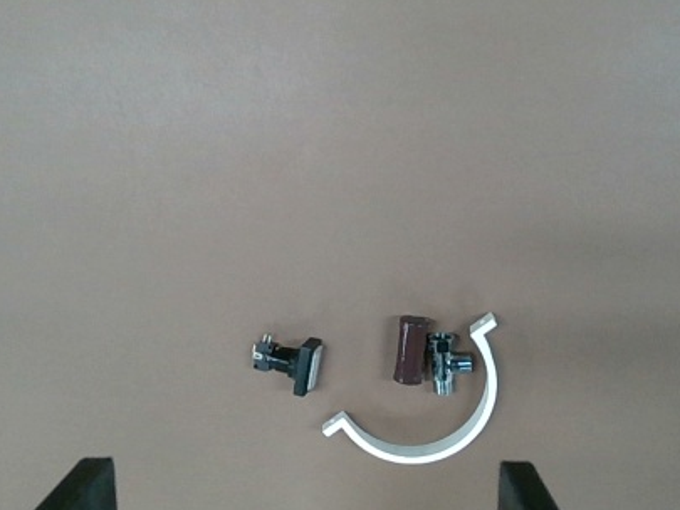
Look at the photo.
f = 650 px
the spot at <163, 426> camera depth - 26 inches.
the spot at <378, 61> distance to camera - 23 inches.
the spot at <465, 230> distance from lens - 24 inches.
